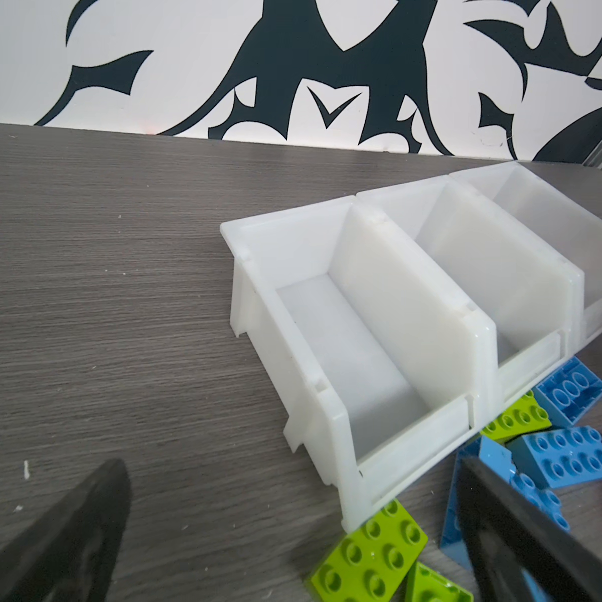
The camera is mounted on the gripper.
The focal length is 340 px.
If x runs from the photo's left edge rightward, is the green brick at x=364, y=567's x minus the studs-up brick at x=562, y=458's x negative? yes
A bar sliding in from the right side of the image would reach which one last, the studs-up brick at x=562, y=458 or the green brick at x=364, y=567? the green brick
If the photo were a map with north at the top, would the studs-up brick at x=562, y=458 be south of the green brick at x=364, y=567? no
